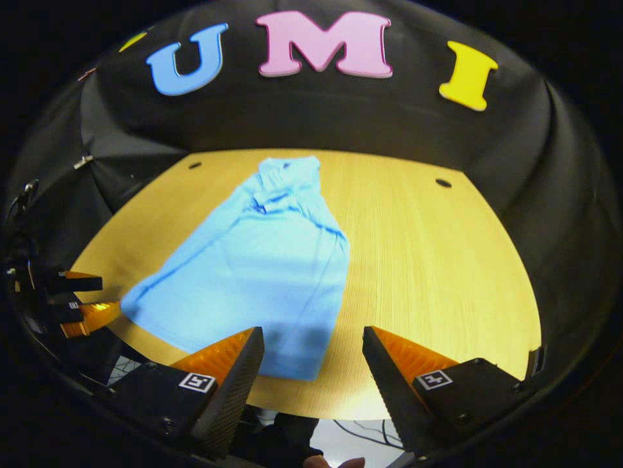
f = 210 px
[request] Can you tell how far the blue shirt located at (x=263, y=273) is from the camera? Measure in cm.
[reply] 29.2 cm
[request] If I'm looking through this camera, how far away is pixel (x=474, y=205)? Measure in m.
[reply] 0.437 m
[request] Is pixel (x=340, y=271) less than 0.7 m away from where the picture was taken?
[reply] yep
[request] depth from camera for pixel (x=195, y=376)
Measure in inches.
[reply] 2.4 in
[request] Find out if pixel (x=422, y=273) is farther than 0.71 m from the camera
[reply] nope
